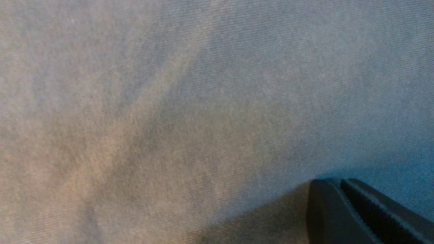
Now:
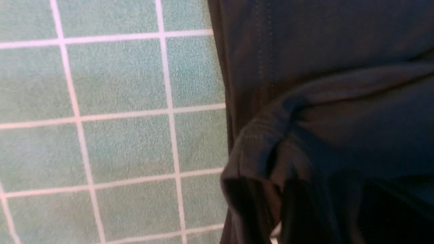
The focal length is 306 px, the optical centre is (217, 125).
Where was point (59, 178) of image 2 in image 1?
out of view
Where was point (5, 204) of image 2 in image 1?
out of view
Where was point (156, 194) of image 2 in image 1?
out of view
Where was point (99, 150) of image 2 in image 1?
out of view
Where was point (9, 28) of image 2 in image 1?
out of view
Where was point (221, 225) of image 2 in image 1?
out of view
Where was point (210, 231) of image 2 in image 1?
out of view
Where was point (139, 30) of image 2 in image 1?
out of view
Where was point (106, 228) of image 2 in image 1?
out of view
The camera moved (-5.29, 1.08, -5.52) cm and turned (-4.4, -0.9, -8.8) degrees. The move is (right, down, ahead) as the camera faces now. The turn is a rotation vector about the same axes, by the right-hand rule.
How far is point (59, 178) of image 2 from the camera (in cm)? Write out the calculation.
Match in image 1: out of view, so can't triangulate
Depth ~ 17.0 cm
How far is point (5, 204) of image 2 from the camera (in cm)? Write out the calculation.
Match in image 1: out of view, so can't triangulate
Depth ~ 17.1 cm
